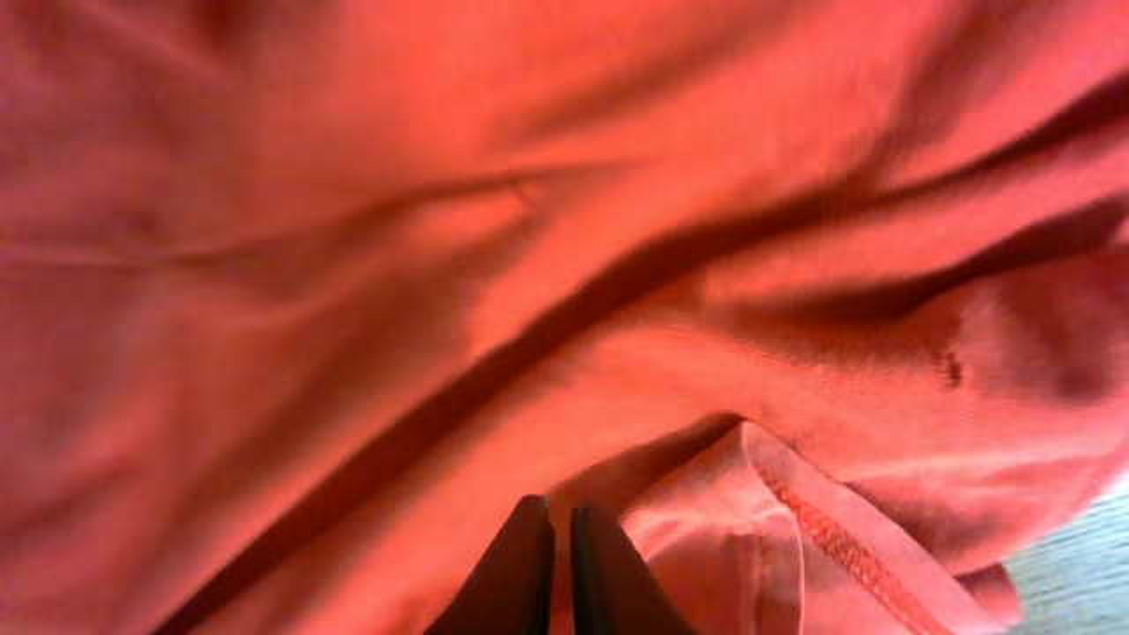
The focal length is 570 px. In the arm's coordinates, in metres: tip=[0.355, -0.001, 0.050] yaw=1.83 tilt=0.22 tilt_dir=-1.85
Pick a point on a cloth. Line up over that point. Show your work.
Cloth: at (667, 258)
Going straight down, the gripper lands at: (598, 395)
Error right in the image ≈ 0.015 m
Error up in the image ≈ 0.034 m
Image right, in the arm's axes = (cos(yaw), sin(yaw)) = (cos(1.83), sin(1.83)) = (-0.256, 0.967)
Image up, in the arm's axes = (-sin(yaw), cos(yaw)) = (-0.967, -0.256)
Move = error right · image right + error up · image up = 0.015 · (-0.256, 0.967) + 0.034 · (-0.967, -0.256) = (-0.037, 0.006) m
New position = tip + move = (0.355, -0.001) + (-0.037, 0.006) = (0.318, 0.005) m
Distance to move = √((-0.037)² + 0.006²) = 0.037 m
Lined up to begin with (within 0.02 m)? 0.037 ≥ 0.02, so no
